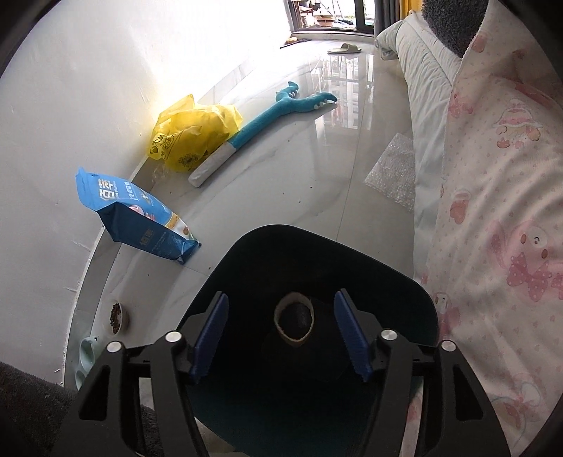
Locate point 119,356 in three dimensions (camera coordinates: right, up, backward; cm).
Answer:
(-6.0, -4.4, -5.4)

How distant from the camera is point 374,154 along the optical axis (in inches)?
22.83

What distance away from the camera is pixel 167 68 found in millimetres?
567

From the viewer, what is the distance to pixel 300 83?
0.85 m

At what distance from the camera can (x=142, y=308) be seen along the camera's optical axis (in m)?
0.52

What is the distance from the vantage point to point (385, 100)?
2.290 ft

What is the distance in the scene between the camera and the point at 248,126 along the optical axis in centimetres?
68.2

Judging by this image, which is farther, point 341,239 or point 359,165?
point 359,165

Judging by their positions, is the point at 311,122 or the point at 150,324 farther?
the point at 311,122

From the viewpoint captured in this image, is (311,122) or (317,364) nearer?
(317,364)

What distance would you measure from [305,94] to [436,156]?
2.578 feet

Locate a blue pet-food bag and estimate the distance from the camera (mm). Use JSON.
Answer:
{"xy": [134, 214], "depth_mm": 357}

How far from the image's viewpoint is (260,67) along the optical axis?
1.05 m

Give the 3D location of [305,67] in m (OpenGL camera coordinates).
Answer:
(0.137, 0.964, -0.942)

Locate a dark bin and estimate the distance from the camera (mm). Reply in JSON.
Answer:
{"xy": [317, 253], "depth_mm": 202}

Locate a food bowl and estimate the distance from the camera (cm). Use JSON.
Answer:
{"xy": [116, 316], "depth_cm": 51.3}

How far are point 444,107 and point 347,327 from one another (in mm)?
304

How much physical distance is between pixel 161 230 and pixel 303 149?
1.561 ft

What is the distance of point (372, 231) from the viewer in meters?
0.48

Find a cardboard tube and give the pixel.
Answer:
[294,323]

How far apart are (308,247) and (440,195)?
0.17 metres
